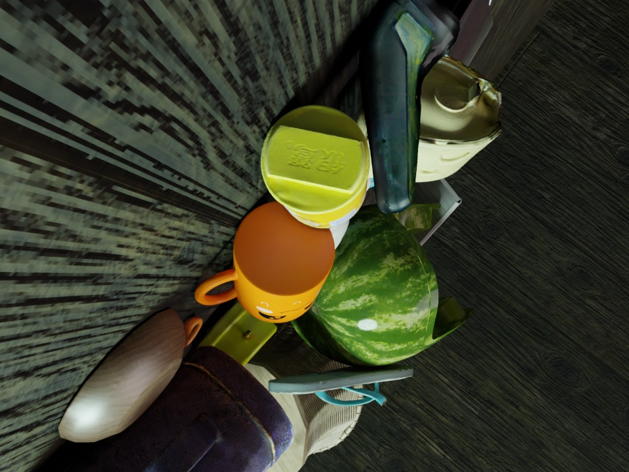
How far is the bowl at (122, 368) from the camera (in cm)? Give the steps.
Endpoints: (179, 316), (71, 441)
Physical size ≈ 12.2 cm
Apparent size = sqrt((179 - 71)^2 + (441 - 316)^2) = 165 px
Focal length ≈ 600 px
Distance = focal length * physical size / apparent size = 600 * 12.2 / 165 = 44.4 cm
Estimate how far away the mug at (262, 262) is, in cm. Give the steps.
Endpoints: (274, 201), (219, 304)
Physical size ≈ 9.6 cm
Apparent size = sqrt((274 - 219)^2 + (304 - 201)^2) = 117 px
Distance = focal length * physical size / apparent size = 600 * 9.6 / 117 = 49.2 cm
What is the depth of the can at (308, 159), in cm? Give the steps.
Endpoints: (315, 105), (315, 228)
Physical size ≈ 8.4 cm
Apparent size = 228 - 105 = 123 px
Distance = focal length * physical size / apparent size = 600 * 8.4 / 123 = 41.0 cm
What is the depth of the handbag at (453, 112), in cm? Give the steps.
Endpoints: (447, 56), (440, 179)
Physical size ≈ 10.4 cm
Apparent size = sqrt((447 - 440)^2 + (179 - 56)^2) = 123 px
Distance = focal length * physical size / apparent size = 600 * 10.4 / 123 = 50.7 cm
